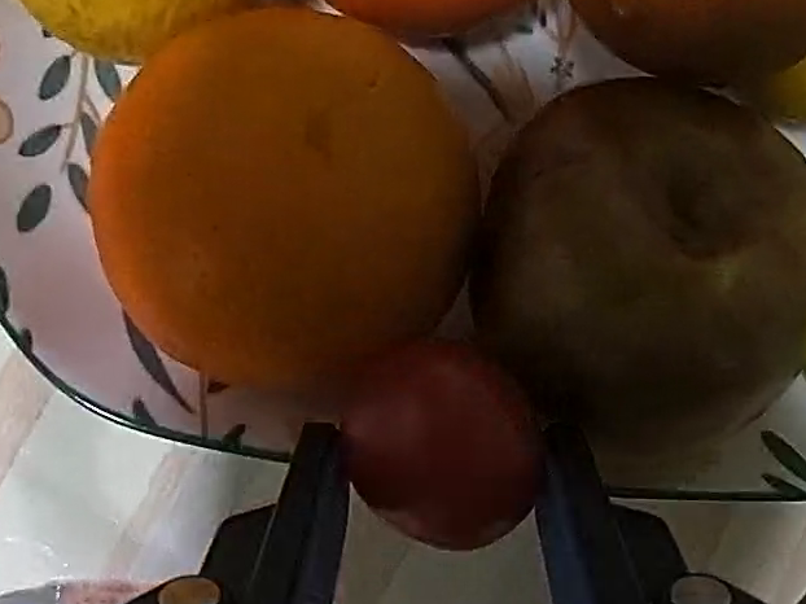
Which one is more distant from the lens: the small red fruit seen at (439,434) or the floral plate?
The floral plate lies farther out.
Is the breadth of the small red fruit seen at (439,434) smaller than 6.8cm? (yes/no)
Yes.
